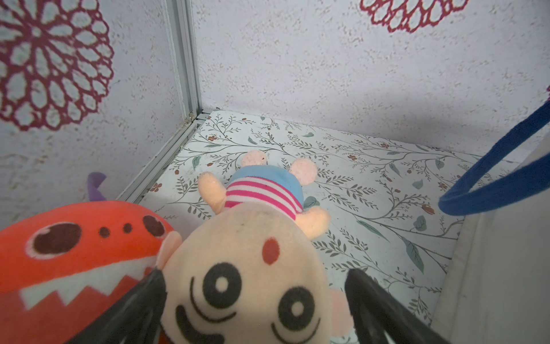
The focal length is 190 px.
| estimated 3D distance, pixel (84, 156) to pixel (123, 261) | 20.2 centimeters |
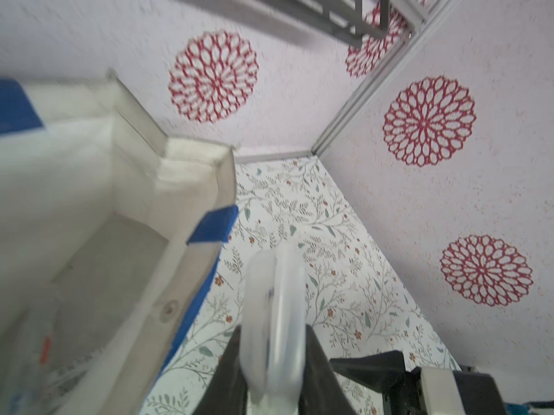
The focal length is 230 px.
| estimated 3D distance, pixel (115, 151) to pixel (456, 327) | 86.0 centimeters |
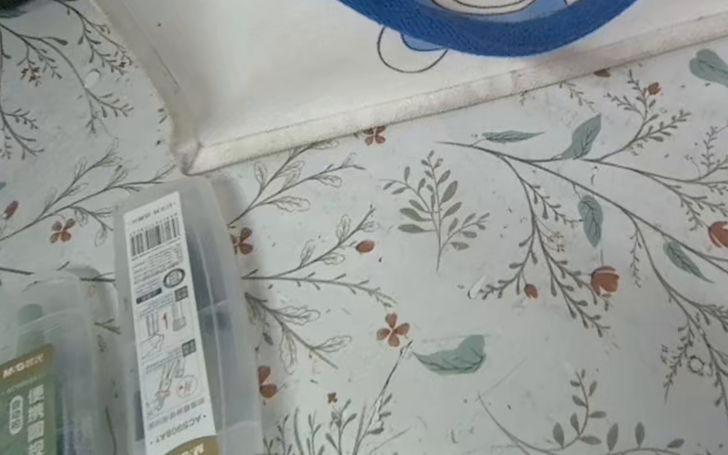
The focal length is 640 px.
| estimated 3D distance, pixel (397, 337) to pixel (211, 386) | 6.9 centimeters |
